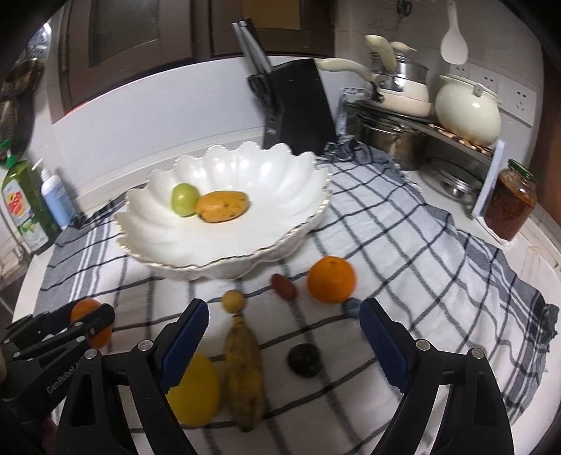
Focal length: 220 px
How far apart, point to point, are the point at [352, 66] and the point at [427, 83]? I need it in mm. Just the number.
242
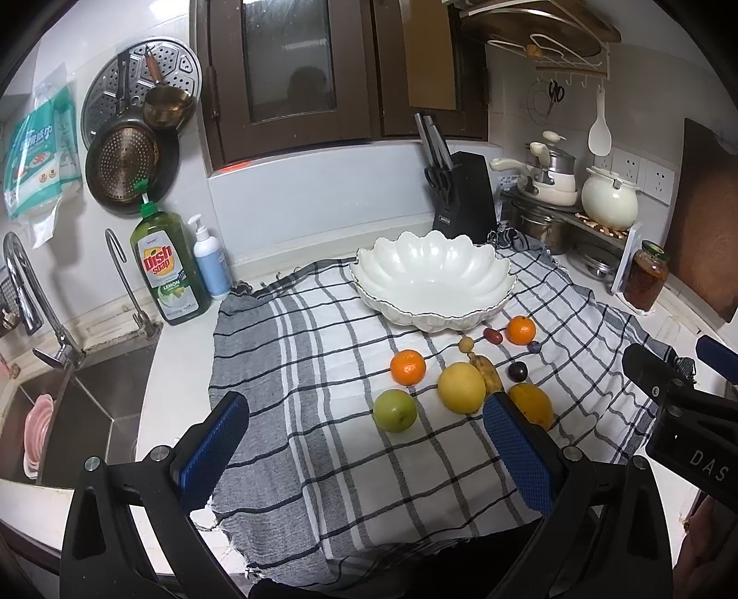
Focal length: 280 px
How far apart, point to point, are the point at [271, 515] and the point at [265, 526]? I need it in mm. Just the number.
15
